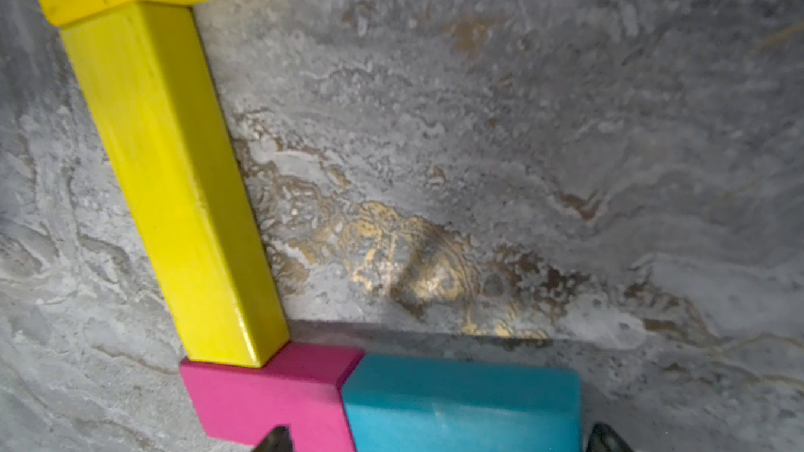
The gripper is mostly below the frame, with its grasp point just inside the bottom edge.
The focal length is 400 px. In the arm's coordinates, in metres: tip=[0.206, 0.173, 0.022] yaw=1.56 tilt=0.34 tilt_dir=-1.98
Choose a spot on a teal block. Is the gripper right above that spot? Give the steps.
Teal block: pixel (465, 423)
Where the gripper would land: (449, 439)
Offset right in the picture ≈ 0.004 m
Offset up in the picture ≈ 0.006 m
Picture right, in the arm's axes = (cos(yaw), sin(yaw)) = (cos(1.56), sin(1.56)) = (0.011, 1.000)
Picture up, in the arm's axes = (-sin(yaw), cos(yaw)) = (-1.000, 0.011)
Move = offset right * picture right + offset up * picture up = 0.004 * (0.011, 1.000) + 0.006 * (-1.000, 0.011) = (-0.006, 0.004) m
Target = tip + move = (0.206, 0.173) + (-0.006, 0.004) = (0.200, 0.177) m
Length of the move = sqrt((-0.006)^2 + 0.004^2) = 0.007 m
Lined up (within 0.02 m)? 0.007 < 0.02, so yes
